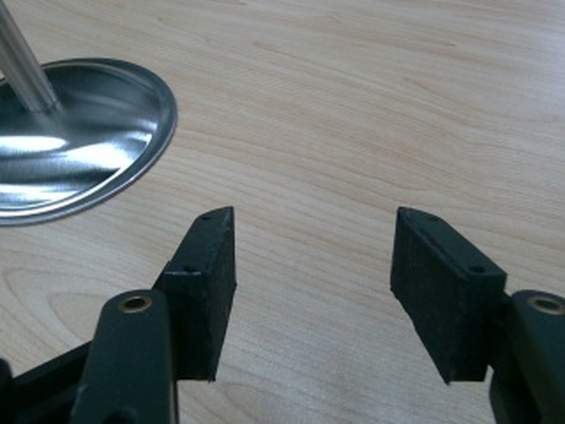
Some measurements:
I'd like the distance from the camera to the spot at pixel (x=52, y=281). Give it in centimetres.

The z-distance from the camera to the spot at pixel (x=52, y=281) is 17.3 cm.

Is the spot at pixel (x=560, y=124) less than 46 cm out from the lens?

Yes

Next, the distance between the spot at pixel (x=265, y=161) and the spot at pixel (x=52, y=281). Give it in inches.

The segment joining the spot at pixel (x=265, y=161) and the spot at pixel (x=52, y=281) has a length of 4.8 in.

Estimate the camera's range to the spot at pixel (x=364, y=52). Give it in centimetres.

From the lens, the spot at pixel (x=364, y=52) is about 28.1 cm away.

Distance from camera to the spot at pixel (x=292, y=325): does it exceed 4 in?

Yes

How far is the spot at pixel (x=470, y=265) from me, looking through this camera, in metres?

The z-distance from the camera to the spot at pixel (x=470, y=265) is 0.072 m.

